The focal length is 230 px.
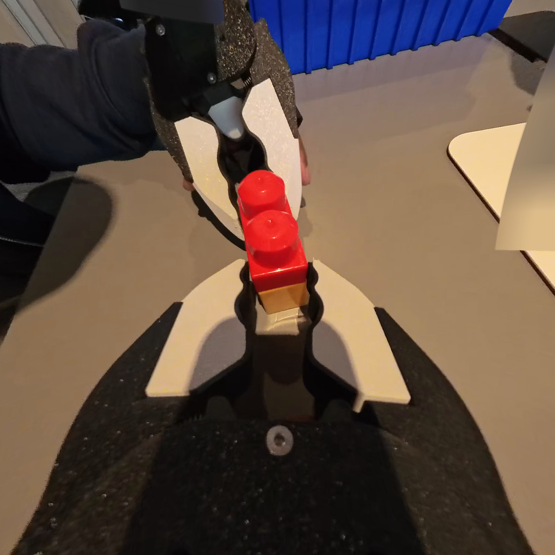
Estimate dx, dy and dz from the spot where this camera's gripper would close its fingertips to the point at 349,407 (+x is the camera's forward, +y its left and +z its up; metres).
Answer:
(-0.084, -0.018, -0.042)

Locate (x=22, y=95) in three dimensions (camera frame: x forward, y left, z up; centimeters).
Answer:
(23.9, 26.2, 18.7)

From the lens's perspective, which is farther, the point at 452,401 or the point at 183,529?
the point at 452,401

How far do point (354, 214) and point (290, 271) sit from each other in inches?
4.84

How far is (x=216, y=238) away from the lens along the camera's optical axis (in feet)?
0.698

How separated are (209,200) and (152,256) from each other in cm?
8.2

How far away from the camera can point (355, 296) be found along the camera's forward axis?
100 mm

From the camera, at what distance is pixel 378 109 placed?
28.2 cm

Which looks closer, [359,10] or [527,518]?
[527,518]

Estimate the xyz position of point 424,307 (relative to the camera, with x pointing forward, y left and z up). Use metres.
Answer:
(0.165, -0.104, -0.021)

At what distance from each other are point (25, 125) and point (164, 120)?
0.221m

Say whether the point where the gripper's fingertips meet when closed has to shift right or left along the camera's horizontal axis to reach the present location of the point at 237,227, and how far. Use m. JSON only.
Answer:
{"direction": "left", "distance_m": 0.031}

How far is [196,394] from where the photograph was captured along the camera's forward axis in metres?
0.062

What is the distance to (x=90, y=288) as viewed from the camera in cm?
20.0

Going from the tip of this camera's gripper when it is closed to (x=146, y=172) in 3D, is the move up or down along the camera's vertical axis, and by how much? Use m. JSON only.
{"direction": "up", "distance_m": 0.113}

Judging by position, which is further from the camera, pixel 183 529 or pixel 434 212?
pixel 434 212

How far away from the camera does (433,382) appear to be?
6.7 centimetres

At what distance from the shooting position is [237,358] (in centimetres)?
7.1

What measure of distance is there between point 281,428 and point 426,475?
3.0 cm

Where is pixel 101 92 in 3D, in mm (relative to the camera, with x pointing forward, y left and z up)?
(228, 173, 182)

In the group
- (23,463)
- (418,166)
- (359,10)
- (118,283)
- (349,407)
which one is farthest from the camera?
(359,10)

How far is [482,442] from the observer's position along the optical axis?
5.5cm

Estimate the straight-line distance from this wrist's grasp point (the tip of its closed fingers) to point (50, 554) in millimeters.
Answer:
125

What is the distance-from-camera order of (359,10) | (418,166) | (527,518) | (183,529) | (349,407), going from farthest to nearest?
(359,10), (418,166), (527,518), (349,407), (183,529)

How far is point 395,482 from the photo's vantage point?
1.76 inches

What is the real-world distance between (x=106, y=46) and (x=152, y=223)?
16.6 cm

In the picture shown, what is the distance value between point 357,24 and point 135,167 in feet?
1.107
